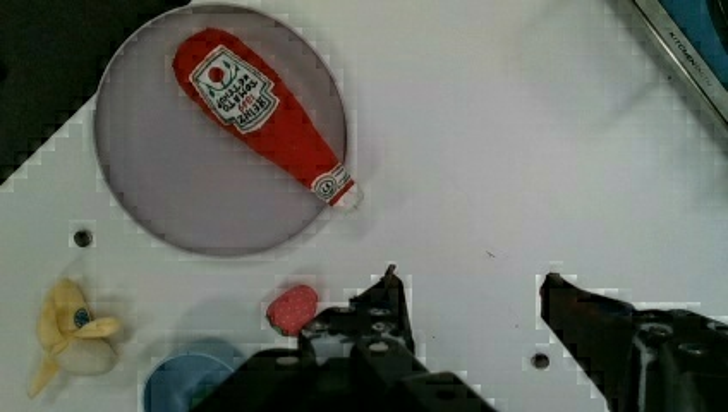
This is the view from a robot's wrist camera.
> Can you tell how far the white table seen at (515, 129) is from the camera?
1: 54.0 centimeters
2: 463.5 centimeters
3: 226.4 centimeters
4: 110.5 centimeters
1
> Quick one: depth of the ketchup seen at (258, 117)?
1: 23.2 centimeters
2: 49.0 centimeters
2
> How far is the plate seen at (162, 187) from me, looking through this camera?
1: 52.5 centimeters
2: 24.0 centimeters
1
> What's the distance to point (277, 28) from the camera position?
1: 110.2 centimeters
2: 51.2 centimeters
3: 23.8 centimeters
4: 237.1 centimeters
2
> How far into the scene is point (613, 48), counting from the camera?
1: 54.2 centimeters
2: 26.6 centimeters
3: 13.1 centimeters
1
> Please tell me the depth of point (536, 33) as seen from the camera.
1: 88.1 centimeters
2: 33.6 centimeters
3: 20.7 centimeters
4: 54.4 centimeters
4
> For this image, determine the depth of point (294, 26).
1: 178.7 centimeters
2: 28.9 centimeters
3: 53.1 centimeters
4: 97.4 centimeters
3
